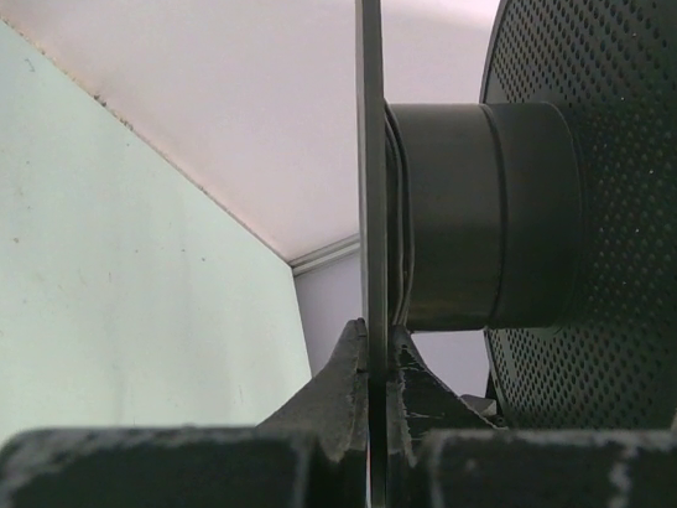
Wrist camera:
### distance from camera to pixel (293, 295)?
Around 102.4 cm

### distance from camera to pixel (72, 216)?
Around 55.1 cm

### distance from camera to pixel (31, 96)?
Around 56.5 cm

### distance from camera to pixel (621, 43)?
Around 13.5 cm

### distance from camera to pixel (438, 140)?
Around 16.9 cm

### distance from camera to pixel (281, 226)?
Around 99.7 cm

### What's the distance to pixel (188, 414) from the camera position?
Around 59.2 cm

